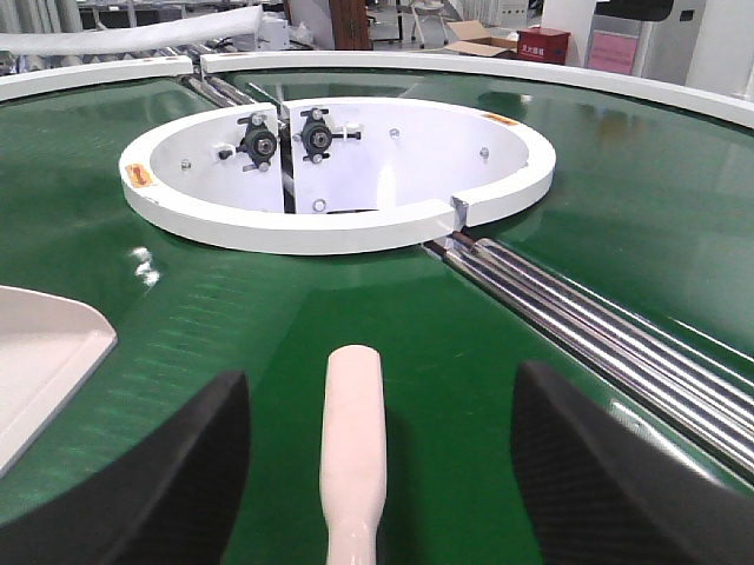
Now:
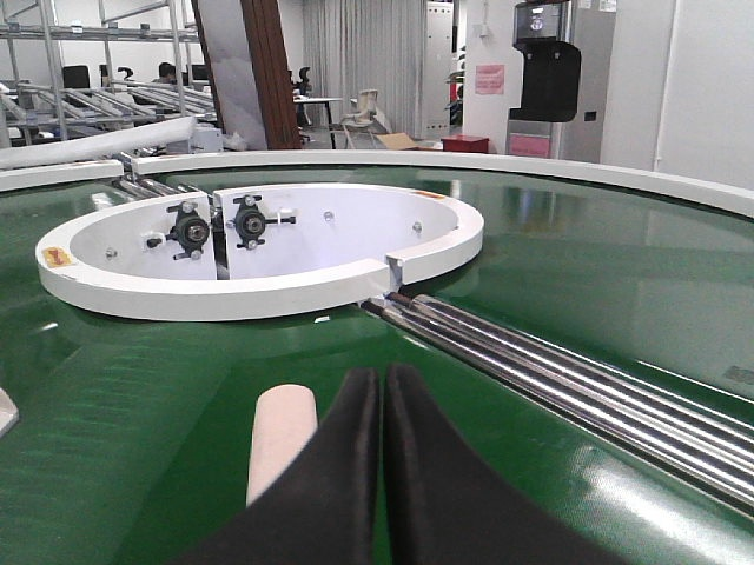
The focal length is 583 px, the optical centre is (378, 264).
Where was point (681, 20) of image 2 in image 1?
out of view
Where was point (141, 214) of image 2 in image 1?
[213, 126]
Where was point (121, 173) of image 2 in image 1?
[191, 71]
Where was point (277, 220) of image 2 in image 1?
[343, 135]
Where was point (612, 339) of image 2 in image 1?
[672, 304]
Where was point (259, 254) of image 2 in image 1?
[324, 168]
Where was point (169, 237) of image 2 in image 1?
[239, 149]
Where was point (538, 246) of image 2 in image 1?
[610, 186]
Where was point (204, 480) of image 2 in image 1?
[279, 418]
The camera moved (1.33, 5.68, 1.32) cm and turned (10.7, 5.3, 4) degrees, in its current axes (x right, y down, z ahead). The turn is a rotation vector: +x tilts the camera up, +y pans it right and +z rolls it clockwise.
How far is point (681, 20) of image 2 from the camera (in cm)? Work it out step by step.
Match in image 1: out of view, so can't triangulate
Depth: about 301.0 cm
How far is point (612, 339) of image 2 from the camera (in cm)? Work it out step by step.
Match in image 1: (672, 304)
Lens distortion: small
Corrected for the turn = (672, 304) rotated by (-10.7, -5.3, -4) degrees = (620, 393)
Shift in y = 393 - 339 = 54 px
Pixels from centre = 393 - 264 = 129 px
Depth = (focal length * move down - pixels from centre * move ahead) / shift = (583 * 5.68 - 129 * 1.32) / 54 = (3311.44 - 170.28) / 54 = 3141.16 / 54 = 58.2 cm
